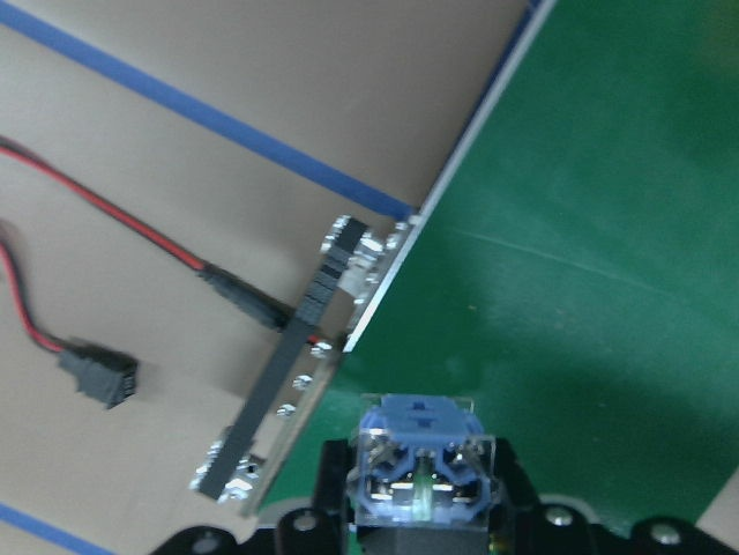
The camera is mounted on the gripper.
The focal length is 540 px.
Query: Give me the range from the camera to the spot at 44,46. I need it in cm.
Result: Roughly 23.8 cm.
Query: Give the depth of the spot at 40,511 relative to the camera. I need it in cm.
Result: Roughly 27.9 cm.
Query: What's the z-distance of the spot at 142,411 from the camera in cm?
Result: Roughly 26.8 cm.
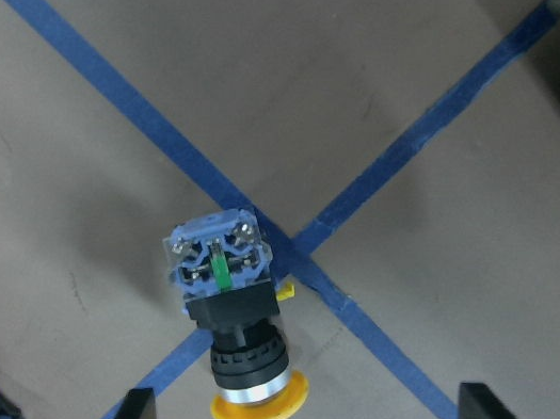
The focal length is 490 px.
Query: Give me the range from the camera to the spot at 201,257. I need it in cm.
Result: Roughly 17.1 cm.
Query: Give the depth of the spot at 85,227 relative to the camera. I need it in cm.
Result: Roughly 19.0 cm.
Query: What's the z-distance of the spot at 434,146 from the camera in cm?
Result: Roughly 19.9 cm.
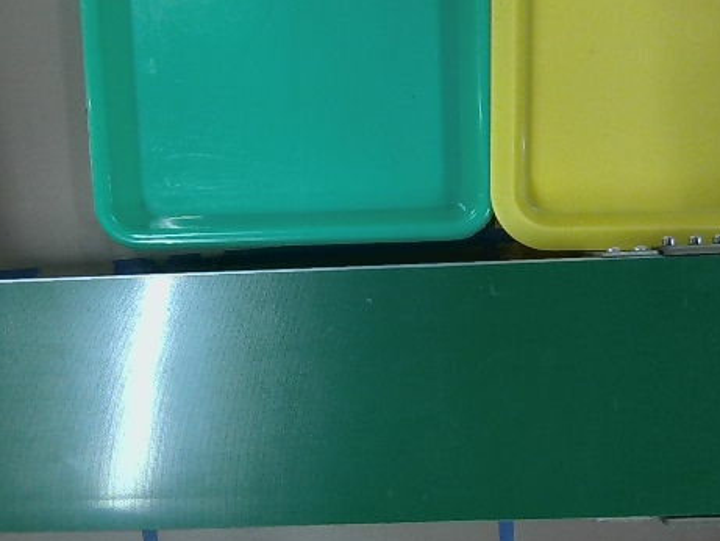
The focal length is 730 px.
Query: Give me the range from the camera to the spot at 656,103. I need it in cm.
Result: Roughly 45.6 cm.
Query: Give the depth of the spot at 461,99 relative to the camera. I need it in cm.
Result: Roughly 46.2 cm.
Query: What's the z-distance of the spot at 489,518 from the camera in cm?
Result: Roughly 40.9 cm.
